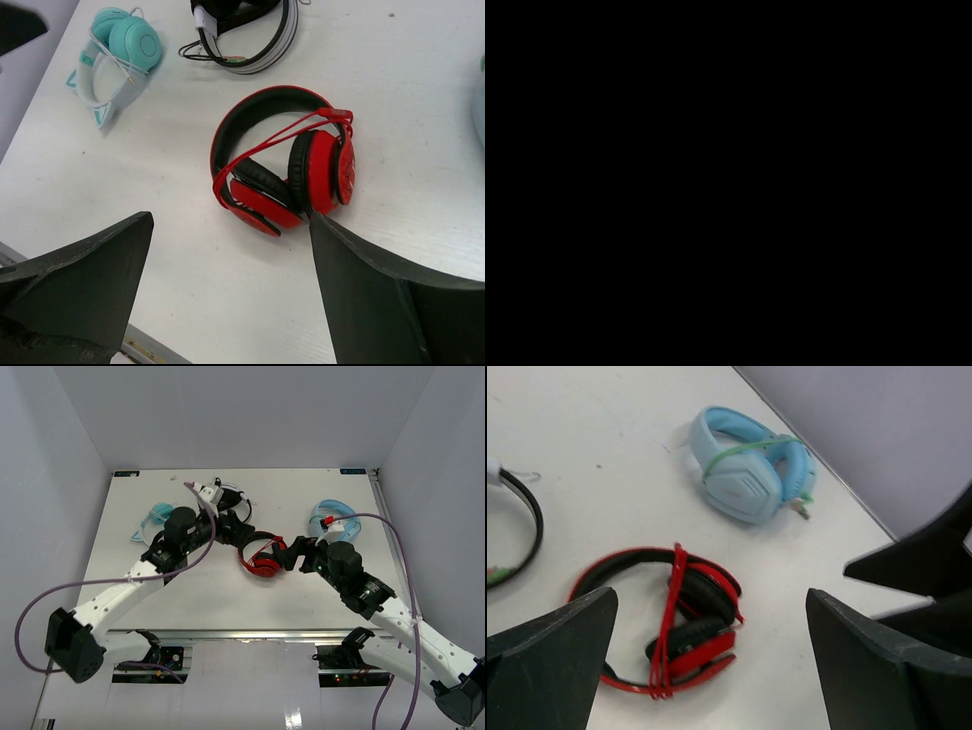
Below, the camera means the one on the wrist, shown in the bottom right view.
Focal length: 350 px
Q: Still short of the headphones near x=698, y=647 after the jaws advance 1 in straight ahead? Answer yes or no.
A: yes
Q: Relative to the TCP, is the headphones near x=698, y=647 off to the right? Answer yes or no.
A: no
